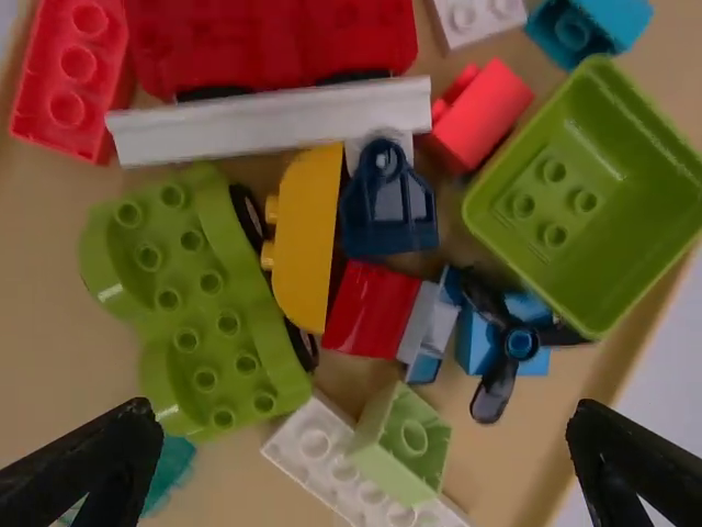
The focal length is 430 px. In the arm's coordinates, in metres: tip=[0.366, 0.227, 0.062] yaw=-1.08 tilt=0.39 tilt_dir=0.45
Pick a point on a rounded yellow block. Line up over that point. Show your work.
Rounded yellow block: pixel (307, 237)
Spot straight below the gripper: (359, 353)
Gap right in the image ≈ -0.017 m
Gap up in the image ≈ 0.042 m
Image right, in the arm's axes = (cos(yaw), sin(yaw)) = (cos(-1.08), sin(-1.08)) = (0.471, -0.882)
Image up, in the arm's axes = (-sin(yaw), cos(yaw)) = (0.882, 0.471)
Move = gap right × image right + gap up × image up = -0.017 × (0.471, -0.882) + 0.042 × (0.882, 0.471) = (0.029, 0.035) m
New position = tip + move = (0.366, 0.227) + (0.029, 0.035) = (0.395, 0.262) m
Length of the move = √(0.029² + 0.035²) = 0.045 m
Lined up before the move (within 0.02 m)? 0.045 ≥ 0.02, so no
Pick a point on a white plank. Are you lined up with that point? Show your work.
White plank: pixel (269, 118)
Spot straight below the gripper: (359, 353)
Gap right in the image ≈ -0.028 m
Gap up in the image ≈ 0.079 m
Image right, in the arm's axes = (cos(yaw), sin(yaw)) = (cos(-1.08), sin(-1.08)) = (0.471, -0.882)
Image up, in the arm's axes = (-sin(yaw), cos(yaw)) = (0.882, 0.471)
Move = gap right × image right + gap up × image up = -0.028 × (0.471, -0.882) + 0.079 × (0.882, 0.471) = (0.056, 0.062) m
New position = tip + move = (0.366, 0.227) + (0.056, 0.062) = (0.422, 0.289) m
Length of the move = √(0.056² + 0.062²) = 0.084 m
Lined up (within 0.02 m)? 0.084 ≥ 0.02, so no
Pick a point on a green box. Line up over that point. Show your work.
Green box: pixel (581, 192)
Spot straight below the gripper: (359, 353)
Gap right in the image ≈ 0.082 m
Gap up in the image ≈ 0.058 m
Image right, in the arm's axes = (cos(yaw), sin(yaw)) = (cos(-1.08), sin(-1.08)) = (0.471, -0.882)
Image up, in the arm's axes = (-sin(yaw), cos(yaw)) = (0.882, 0.471)
Move = gap right × image right + gap up × image up = 0.082 × (0.471, -0.882) + 0.058 × (0.882, 0.471) = (0.090, -0.045) m
New position = tip + move = (0.366, 0.227) + (0.090, -0.045) = (0.456, 0.182) m
Length of the move = √(0.090² + (-0.045)²) = 0.101 m
Lined up before the move (within 0.02 m)? 0.101 ≥ 0.02, so no
